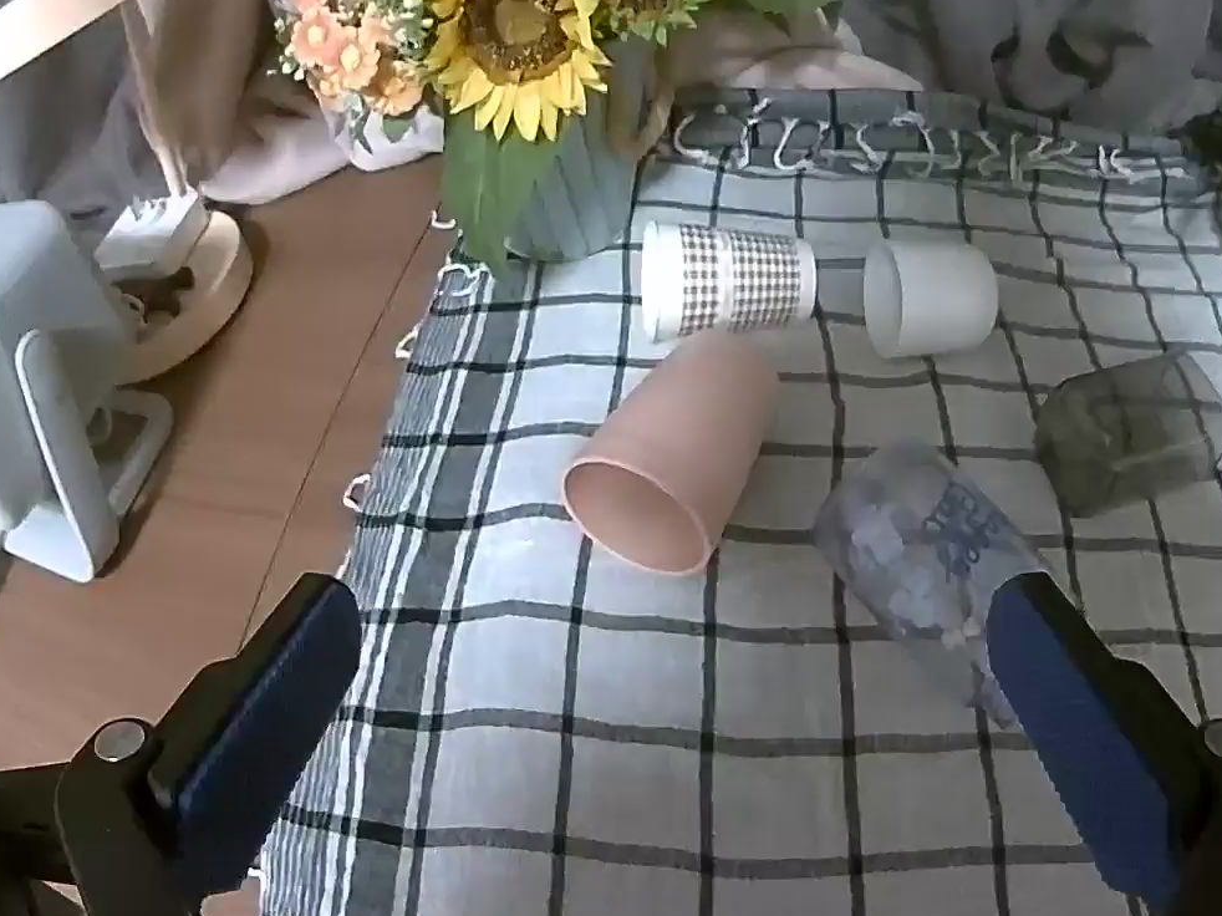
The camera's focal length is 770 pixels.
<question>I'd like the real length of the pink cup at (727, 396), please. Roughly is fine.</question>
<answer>12 centimeters</answer>
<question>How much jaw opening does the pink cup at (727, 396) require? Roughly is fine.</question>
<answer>7 centimeters</answer>
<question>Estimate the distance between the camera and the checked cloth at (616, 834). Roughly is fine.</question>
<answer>26 centimeters</answer>
